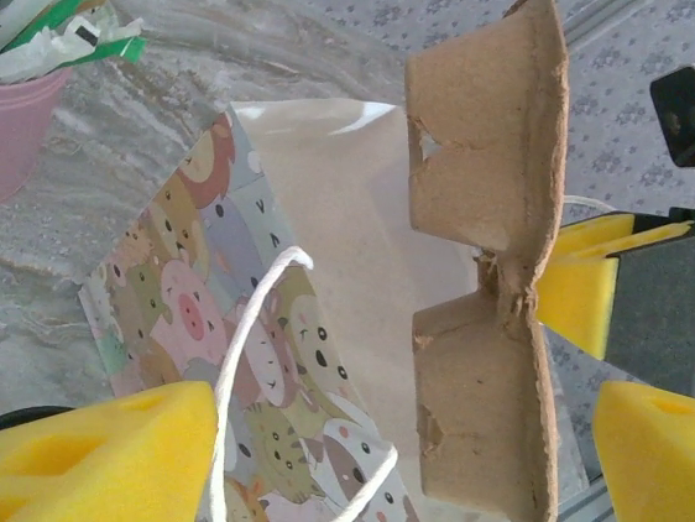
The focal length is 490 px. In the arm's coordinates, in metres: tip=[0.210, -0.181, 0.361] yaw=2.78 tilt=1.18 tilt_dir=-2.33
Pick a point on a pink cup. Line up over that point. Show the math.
Pink cup: at (25, 104)
Going straight down, the gripper lands at: (39, 497)
Offset right in the image ≈ -0.096 m
Offset up in the image ≈ 0.181 m
Image right, in the arm's axes = (cos(yaw), sin(yaw)) = (cos(2.78), sin(2.78)) = (-0.935, 0.354)
Image up, in the arm's axes = (-sin(yaw), cos(yaw)) = (-0.354, -0.935)
Move = offset right · image right + offset up · image up = -0.096 · (-0.935, 0.354) + 0.181 · (-0.354, -0.935) = (0.026, -0.203) m
Target = tip + move = (0.210, -0.181) + (0.026, -0.203) = (0.236, -0.384) m
Length of the move = √(0.026² + (-0.203)²) = 0.205 m
Lined up before the move (within 0.02 m)? 0.205 ≥ 0.02, so no
